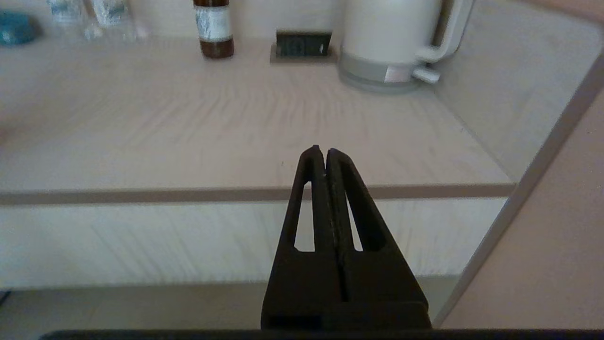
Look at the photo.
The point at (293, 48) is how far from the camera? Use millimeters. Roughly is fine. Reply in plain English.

In camera coordinates, the point at (293, 48) has a depth of 703 millimetres.

